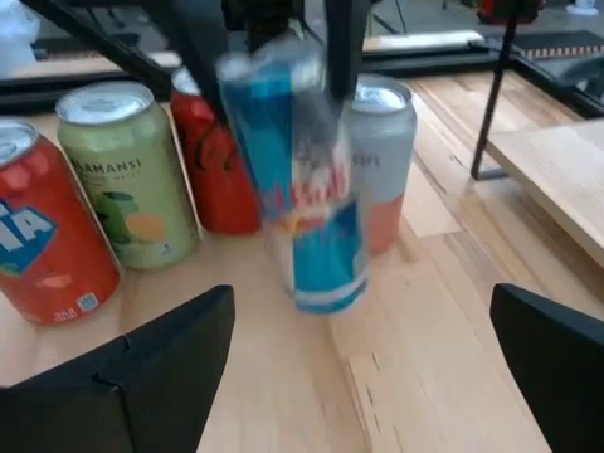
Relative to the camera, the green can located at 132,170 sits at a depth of 25.7 centimetres.
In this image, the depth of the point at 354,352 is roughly 26.0 centimetres.
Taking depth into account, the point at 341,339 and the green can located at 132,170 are 16.9 centimetres apart.
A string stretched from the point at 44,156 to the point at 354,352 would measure 21.2 centimetres.
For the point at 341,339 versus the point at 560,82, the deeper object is the point at 560,82.
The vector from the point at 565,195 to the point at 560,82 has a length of 30.1 centimetres.
